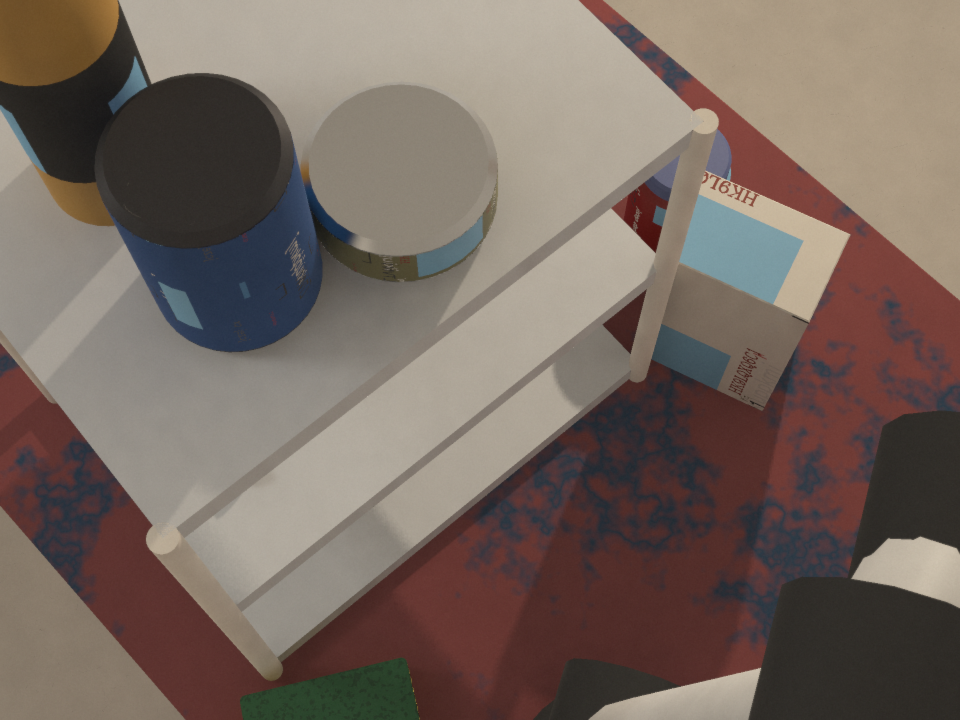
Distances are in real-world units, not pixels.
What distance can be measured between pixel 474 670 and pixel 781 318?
0.286 metres

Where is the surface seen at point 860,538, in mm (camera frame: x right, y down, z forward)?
(147, 69, 558)

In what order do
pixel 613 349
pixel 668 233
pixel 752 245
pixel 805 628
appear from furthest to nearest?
1. pixel 613 349
2. pixel 752 245
3. pixel 668 233
4. pixel 805 628

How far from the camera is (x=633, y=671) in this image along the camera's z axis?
743 millimetres

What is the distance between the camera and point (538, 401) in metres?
0.936

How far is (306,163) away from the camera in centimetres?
61.6

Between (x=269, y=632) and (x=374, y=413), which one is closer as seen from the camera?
(x=374, y=413)

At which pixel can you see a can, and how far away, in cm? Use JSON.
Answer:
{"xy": [400, 181], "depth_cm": 61.2}

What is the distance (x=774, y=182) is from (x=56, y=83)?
601 mm

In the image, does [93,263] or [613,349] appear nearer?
[93,263]

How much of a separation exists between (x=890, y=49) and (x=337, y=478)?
1.303 meters

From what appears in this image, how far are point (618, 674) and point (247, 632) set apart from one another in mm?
197

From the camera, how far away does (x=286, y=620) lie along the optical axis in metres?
0.884

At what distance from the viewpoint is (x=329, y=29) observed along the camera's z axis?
0.682 m

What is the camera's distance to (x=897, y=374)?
960 mm

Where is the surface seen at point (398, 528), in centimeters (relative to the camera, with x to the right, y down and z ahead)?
(-5.1, 10.6, 90.5)

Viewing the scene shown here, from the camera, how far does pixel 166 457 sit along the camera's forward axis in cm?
60.4

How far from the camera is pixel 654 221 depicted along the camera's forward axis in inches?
36.41
